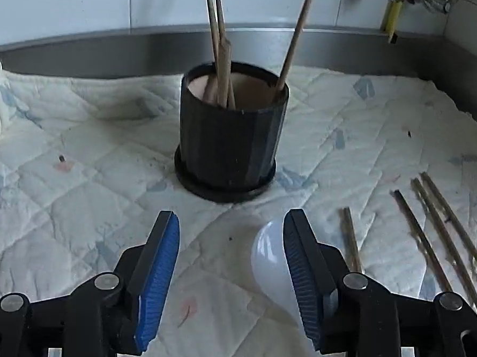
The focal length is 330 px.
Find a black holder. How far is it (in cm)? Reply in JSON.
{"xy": [225, 153], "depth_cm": 30.8}
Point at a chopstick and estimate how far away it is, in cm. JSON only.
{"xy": [425, 177], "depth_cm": 38.8}
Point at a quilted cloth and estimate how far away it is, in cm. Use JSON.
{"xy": [68, 180], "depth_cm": 33.1}
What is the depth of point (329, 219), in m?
0.329
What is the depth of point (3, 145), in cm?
35.7
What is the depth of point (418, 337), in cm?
6.2
